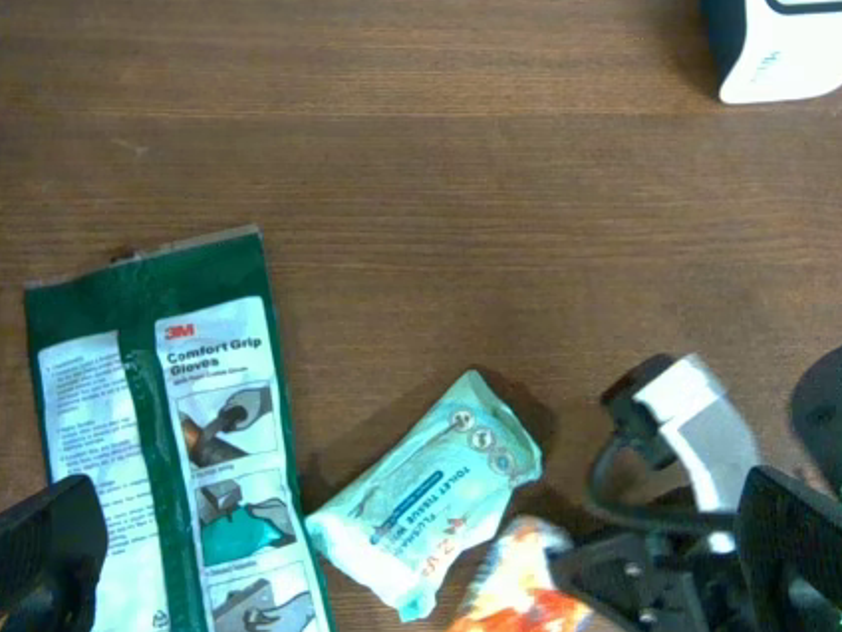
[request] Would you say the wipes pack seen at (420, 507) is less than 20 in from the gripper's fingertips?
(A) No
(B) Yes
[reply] B
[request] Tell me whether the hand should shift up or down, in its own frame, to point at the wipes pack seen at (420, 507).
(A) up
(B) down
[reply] B
